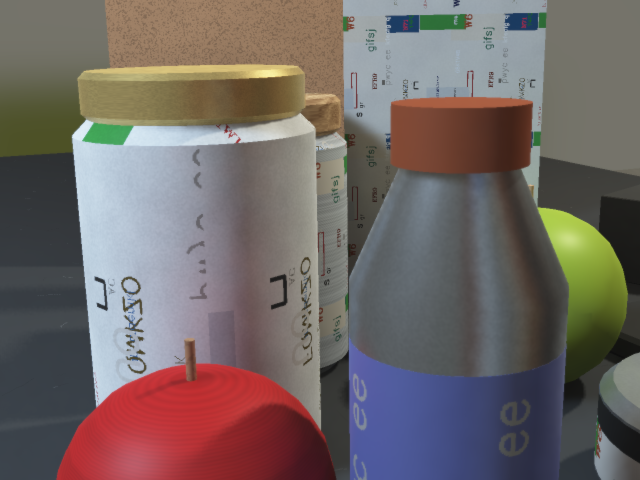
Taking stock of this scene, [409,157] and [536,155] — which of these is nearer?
[409,157]

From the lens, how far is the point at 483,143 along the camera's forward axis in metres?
0.163

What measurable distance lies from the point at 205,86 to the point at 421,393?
11.3cm

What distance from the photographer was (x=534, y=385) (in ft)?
0.555

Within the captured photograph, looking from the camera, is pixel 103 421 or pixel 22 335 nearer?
pixel 103 421

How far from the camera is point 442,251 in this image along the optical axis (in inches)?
6.49

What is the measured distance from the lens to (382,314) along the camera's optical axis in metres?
0.170

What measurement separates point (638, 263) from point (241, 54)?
0.899ft

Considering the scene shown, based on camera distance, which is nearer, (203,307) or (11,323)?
(203,307)

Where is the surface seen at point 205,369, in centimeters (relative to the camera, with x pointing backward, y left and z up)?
(-20.6, 2.9, -3.2)

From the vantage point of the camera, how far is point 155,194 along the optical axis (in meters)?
0.237

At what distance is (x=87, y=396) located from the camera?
0.343 meters

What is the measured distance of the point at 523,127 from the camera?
16.7 centimetres

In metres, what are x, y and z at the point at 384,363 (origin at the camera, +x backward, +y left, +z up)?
(-0.172, -0.014, -0.026)

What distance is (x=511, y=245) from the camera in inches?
6.52

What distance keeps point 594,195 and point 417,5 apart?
0.441 metres

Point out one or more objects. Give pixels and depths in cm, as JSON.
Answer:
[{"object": "jar", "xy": [199, 222], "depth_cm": 23.9}]

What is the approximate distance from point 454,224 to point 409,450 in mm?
49
